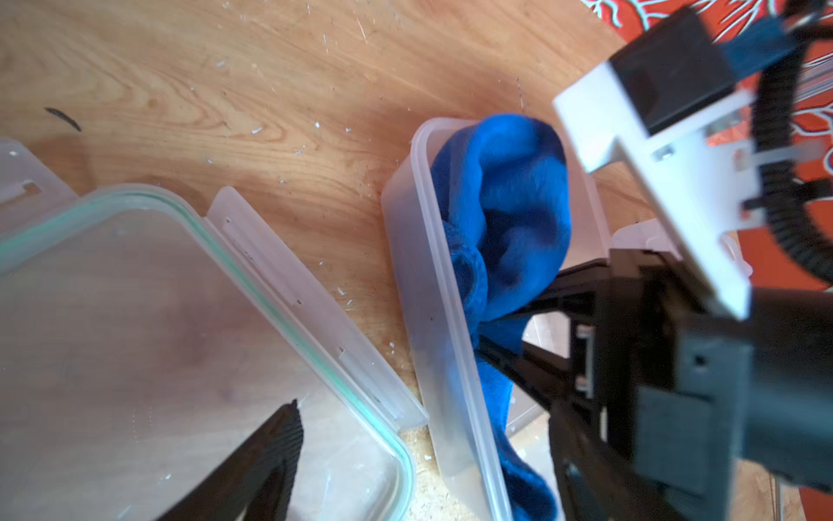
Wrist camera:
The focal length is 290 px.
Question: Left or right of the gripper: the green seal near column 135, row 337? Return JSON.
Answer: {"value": "left"}

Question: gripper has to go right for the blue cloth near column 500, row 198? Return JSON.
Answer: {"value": true}

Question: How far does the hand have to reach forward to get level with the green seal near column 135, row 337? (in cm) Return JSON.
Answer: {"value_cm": 2.9}

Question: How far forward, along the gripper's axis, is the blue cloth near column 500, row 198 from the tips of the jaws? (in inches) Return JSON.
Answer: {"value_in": 3.1}

